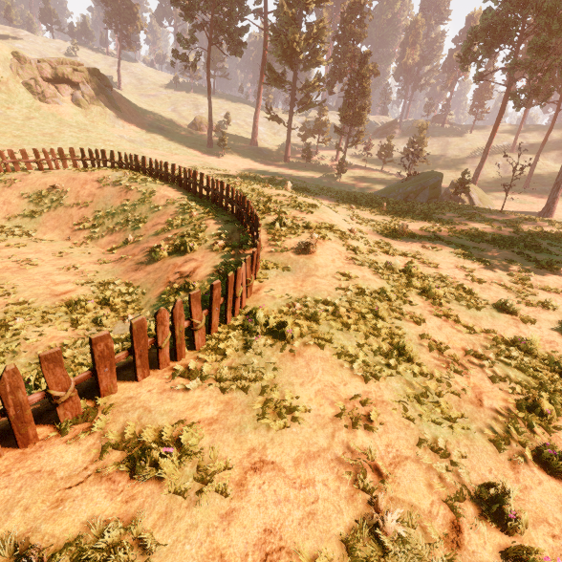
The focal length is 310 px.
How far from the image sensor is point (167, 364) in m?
6.06

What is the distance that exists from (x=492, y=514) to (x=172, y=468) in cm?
429

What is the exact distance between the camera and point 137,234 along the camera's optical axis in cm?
1493

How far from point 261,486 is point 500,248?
735 inches

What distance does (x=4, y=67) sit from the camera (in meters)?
39.8

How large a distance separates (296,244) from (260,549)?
9.72 metres

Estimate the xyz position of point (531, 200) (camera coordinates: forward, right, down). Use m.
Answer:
(38.55, 32.61, -10.54)

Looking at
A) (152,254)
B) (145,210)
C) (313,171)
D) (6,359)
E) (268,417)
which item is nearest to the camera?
(268,417)

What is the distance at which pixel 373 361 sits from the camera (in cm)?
674

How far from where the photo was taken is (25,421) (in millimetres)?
4293

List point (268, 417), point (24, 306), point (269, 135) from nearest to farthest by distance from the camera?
1. point (268, 417)
2. point (24, 306)
3. point (269, 135)

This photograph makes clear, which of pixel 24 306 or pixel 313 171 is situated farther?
pixel 313 171

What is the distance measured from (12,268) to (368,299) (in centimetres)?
1334

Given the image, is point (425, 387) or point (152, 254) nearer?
point (425, 387)

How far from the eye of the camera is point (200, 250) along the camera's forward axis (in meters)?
12.2

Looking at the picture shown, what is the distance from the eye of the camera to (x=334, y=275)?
1049cm

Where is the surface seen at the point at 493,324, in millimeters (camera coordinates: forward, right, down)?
(9279, 6544, 1322)

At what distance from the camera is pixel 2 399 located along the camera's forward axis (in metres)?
4.02

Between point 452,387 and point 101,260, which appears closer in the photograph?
point 452,387

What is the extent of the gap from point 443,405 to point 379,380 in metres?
1.20

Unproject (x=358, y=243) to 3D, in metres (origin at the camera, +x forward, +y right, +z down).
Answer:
(13.86, 3.58, -1.75)

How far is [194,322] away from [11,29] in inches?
4610

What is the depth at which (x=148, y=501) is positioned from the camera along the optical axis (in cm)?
379
